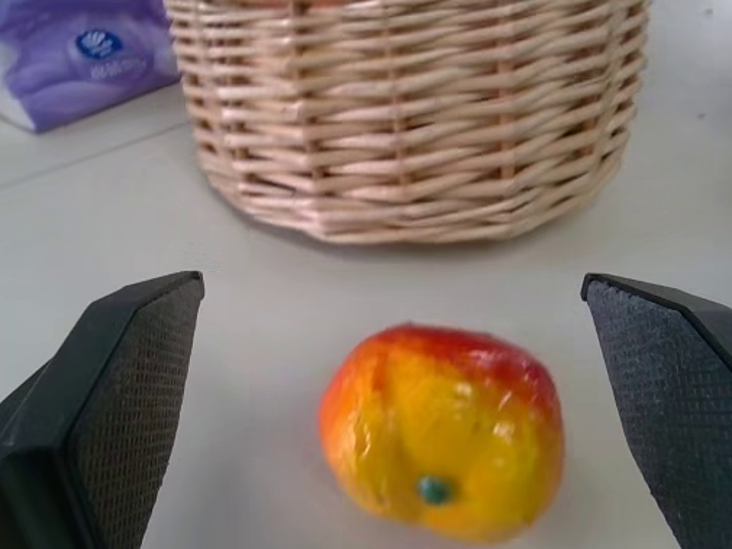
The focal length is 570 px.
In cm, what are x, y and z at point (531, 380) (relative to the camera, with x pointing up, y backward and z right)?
(-2.3, -12.6, 3.5)

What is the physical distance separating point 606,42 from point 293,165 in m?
0.11

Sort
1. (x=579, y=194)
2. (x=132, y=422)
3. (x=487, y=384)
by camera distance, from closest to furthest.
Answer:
(x=132, y=422) → (x=487, y=384) → (x=579, y=194)

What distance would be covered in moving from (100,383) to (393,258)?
0.17 m

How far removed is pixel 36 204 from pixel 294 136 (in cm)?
15.0

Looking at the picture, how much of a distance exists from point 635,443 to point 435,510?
0.05 meters

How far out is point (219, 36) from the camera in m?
0.18

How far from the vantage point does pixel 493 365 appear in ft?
0.41

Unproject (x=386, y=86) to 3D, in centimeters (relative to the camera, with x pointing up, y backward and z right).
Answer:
(5.8, -17.5, 0.6)

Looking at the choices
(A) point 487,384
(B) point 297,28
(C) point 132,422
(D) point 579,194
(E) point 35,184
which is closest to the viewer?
(C) point 132,422

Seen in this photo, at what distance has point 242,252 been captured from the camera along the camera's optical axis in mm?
231

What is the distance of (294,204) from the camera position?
0.683ft

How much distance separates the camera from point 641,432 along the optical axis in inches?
3.48

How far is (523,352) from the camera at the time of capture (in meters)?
0.13

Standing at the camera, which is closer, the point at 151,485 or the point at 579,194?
the point at 151,485

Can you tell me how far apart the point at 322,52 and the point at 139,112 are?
0.21 meters

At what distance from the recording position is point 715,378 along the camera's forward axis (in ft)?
0.23

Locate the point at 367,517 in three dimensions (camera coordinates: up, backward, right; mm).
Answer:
(-60, -144, 0)

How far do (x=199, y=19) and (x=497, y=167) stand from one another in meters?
0.11

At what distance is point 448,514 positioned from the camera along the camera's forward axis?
0.395ft

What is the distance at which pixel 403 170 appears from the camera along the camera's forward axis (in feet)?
0.63

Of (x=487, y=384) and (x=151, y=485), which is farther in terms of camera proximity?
(x=487, y=384)
